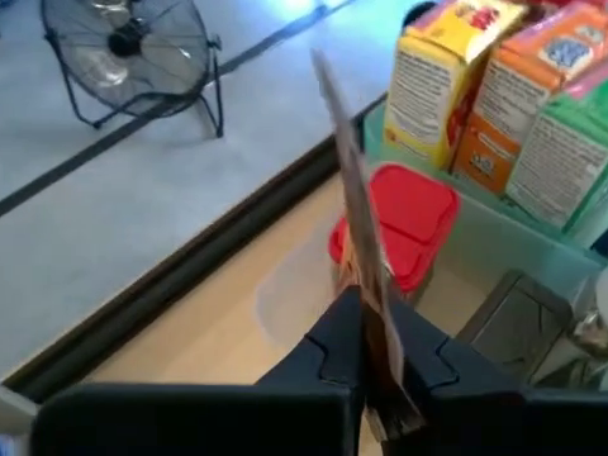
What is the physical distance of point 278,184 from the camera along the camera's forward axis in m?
0.305

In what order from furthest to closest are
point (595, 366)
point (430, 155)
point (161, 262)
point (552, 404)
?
point (161, 262) > point (430, 155) > point (595, 366) > point (552, 404)

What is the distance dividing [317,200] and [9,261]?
1393 mm

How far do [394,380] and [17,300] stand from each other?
1476mm

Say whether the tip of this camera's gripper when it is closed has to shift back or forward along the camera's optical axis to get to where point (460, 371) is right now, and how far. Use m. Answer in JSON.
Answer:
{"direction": "back", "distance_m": 0.048}

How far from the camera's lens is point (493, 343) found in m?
0.160

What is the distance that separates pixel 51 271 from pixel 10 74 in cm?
116.9

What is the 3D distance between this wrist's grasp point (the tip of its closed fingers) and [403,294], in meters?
0.080

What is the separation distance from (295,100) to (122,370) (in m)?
1.526

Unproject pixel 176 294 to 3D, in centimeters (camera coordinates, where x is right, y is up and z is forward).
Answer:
(-8.4, -4.4, 27.3)

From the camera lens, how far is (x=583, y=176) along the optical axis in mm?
181

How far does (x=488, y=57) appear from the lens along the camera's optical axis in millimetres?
210

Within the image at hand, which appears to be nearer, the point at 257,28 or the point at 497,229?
the point at 497,229

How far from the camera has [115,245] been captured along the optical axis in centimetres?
132.7

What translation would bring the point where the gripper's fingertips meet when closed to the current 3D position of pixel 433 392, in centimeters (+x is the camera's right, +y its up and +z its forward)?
(0.3, -0.3, -5.3)

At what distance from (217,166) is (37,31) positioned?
140.9cm

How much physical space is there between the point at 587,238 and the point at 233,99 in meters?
1.623

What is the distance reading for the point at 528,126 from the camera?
20.5 cm

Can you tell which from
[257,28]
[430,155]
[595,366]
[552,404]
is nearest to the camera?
[552,404]

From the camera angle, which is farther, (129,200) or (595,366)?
(129,200)

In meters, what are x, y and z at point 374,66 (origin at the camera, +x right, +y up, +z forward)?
(0.302, 0.691, 1.744)

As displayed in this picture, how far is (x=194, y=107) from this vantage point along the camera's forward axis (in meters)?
1.683

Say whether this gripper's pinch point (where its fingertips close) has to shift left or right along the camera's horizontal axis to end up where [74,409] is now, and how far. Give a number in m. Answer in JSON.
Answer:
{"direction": "left", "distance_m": 0.035}

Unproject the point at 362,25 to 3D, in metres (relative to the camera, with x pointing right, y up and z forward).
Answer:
(0.281, 0.957, 1.932)

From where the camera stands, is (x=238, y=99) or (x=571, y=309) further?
(x=238, y=99)

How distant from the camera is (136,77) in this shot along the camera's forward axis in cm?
150.7

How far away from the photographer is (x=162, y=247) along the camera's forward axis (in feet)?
4.278
